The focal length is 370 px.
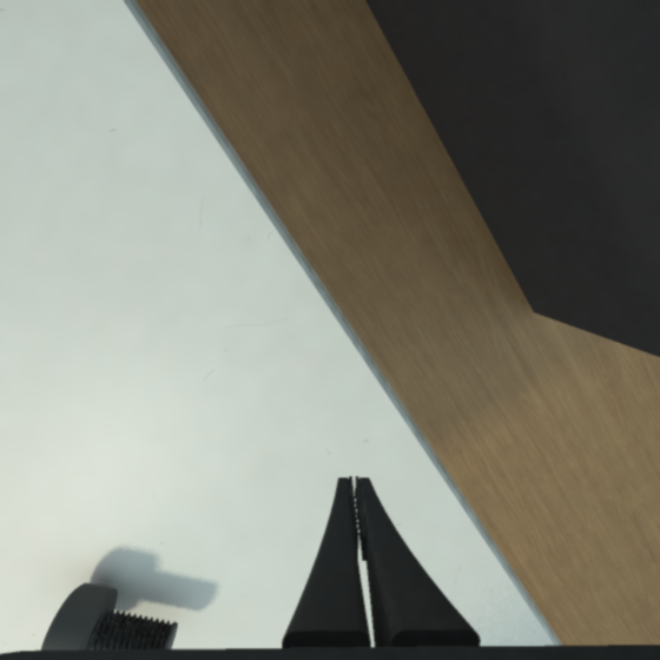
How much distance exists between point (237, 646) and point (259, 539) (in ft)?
0.268

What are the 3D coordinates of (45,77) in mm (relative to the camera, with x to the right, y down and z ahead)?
(-120, -107, 155)

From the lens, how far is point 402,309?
834 mm

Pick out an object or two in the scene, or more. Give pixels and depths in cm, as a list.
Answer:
- bolt (103, 626): 19.7 cm

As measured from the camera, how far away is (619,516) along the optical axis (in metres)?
0.961

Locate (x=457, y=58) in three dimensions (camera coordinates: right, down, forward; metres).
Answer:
(0.186, -0.396, 0.535)

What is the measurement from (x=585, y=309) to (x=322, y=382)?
2.026 feet

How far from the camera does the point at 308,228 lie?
2.601 feet

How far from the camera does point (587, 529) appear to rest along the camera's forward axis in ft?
3.185

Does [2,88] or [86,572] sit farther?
[86,572]

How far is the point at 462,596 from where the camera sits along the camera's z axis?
0.718ft

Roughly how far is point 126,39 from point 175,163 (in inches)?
1.96

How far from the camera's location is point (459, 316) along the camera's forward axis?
83.7cm

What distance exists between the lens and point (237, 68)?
0.722m

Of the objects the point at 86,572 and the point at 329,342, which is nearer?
the point at 329,342

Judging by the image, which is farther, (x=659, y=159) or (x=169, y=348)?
(x=659, y=159)

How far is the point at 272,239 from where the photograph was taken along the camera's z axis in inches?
6.72

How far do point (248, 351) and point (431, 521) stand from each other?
14.0 centimetres
